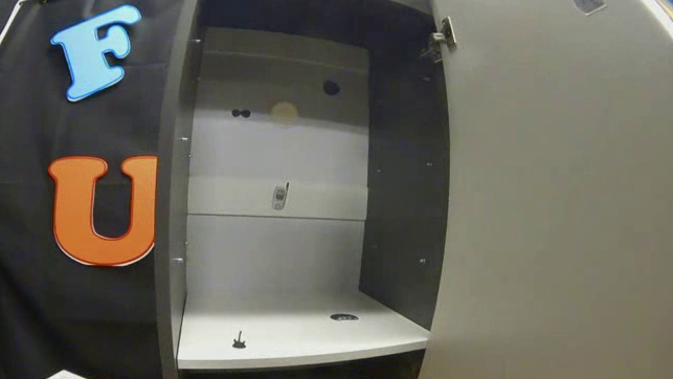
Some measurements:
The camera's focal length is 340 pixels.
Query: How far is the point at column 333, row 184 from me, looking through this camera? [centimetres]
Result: Approx. 55.1 centimetres
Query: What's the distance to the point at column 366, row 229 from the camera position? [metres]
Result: Approx. 0.559 metres
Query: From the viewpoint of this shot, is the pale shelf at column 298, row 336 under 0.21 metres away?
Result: No
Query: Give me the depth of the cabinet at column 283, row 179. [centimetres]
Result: Approx. 52.0 centimetres
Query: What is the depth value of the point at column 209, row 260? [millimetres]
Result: Approx. 465 millimetres
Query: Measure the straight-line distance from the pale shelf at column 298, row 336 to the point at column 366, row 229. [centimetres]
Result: Approx. 25.9 centimetres
